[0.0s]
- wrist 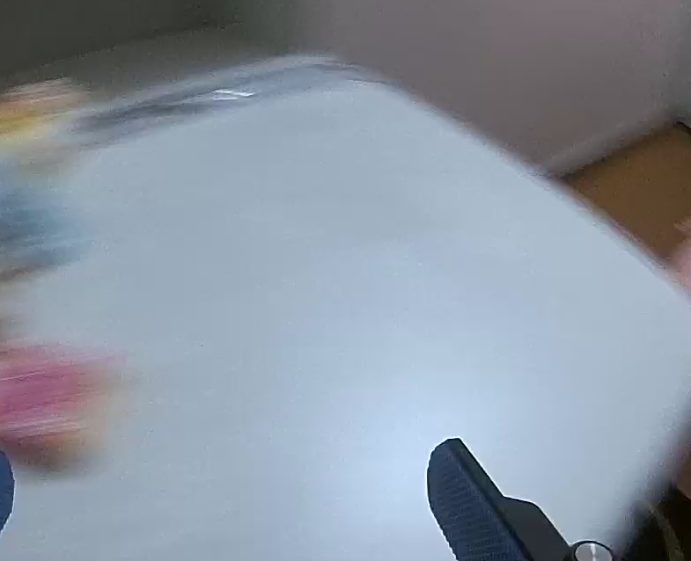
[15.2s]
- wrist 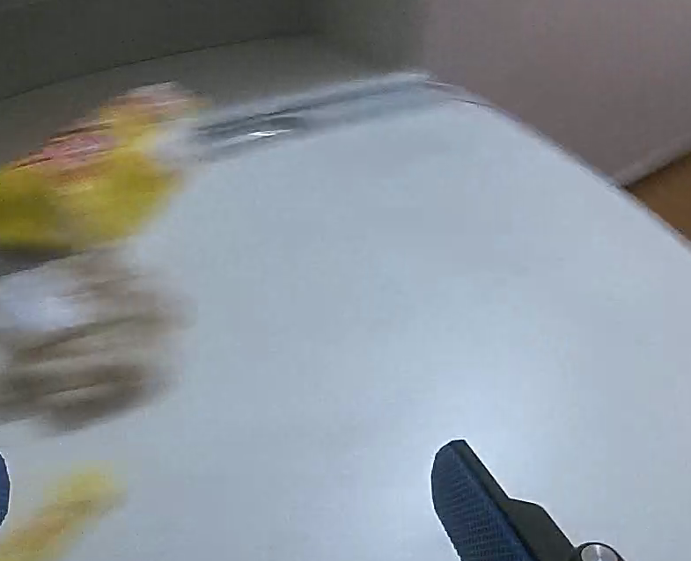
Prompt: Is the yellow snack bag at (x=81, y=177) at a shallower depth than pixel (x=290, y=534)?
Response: Nope.

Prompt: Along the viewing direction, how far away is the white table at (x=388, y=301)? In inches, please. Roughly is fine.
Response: 10 inches.

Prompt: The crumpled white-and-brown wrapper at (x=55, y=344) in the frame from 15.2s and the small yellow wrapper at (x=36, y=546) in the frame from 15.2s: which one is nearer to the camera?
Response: The small yellow wrapper.

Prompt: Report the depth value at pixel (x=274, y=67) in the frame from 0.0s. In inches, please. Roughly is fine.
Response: 19 inches.

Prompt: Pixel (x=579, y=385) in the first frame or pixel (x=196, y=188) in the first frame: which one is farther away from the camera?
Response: Pixel (x=196, y=188) in the first frame.

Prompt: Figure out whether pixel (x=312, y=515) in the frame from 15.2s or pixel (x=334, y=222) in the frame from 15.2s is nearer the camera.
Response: Pixel (x=312, y=515) in the frame from 15.2s.

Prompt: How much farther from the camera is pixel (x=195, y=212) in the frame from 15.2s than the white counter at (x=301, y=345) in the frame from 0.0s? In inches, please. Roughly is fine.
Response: 2 inches.

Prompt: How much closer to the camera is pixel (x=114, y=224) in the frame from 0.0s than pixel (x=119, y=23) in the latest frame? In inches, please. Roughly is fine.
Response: 6 inches.

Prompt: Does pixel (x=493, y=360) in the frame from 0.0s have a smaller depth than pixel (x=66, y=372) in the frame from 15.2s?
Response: Nope.

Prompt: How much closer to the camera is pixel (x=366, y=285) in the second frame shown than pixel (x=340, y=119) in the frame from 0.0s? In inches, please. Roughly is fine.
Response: 6 inches.

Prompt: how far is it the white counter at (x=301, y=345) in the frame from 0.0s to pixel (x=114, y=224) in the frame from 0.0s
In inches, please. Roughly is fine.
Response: 5 inches.

